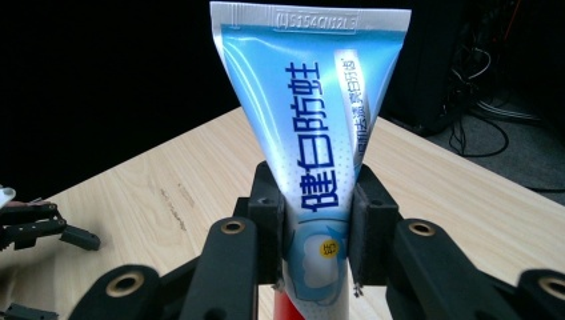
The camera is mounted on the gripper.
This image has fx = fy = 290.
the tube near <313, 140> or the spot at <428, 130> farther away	spot at <428, 130>
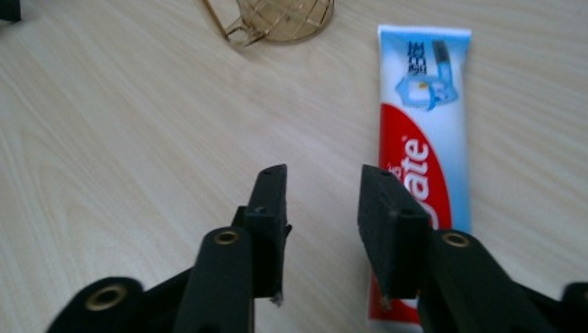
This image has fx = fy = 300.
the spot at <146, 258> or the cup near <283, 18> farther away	cup near <283, 18>
